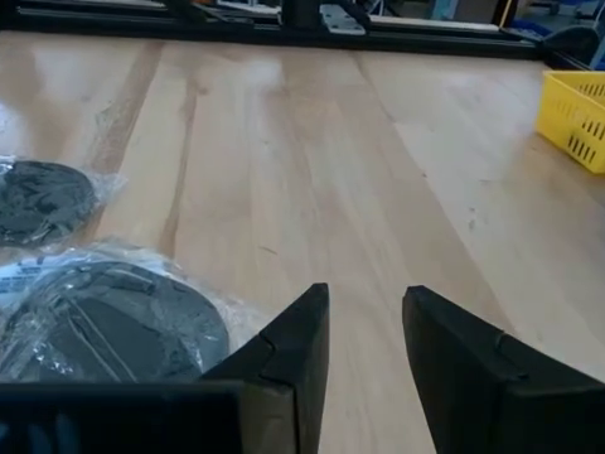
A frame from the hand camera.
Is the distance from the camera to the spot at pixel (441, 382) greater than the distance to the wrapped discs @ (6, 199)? No
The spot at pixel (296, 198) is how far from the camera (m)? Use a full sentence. The spot at pixel (296, 198) appears at a camera distance of 0.293 m.
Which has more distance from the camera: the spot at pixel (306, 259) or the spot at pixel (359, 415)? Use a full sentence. Between the spot at pixel (359, 415) and the spot at pixel (306, 259), the greater distance from the camera belongs to the spot at pixel (306, 259).
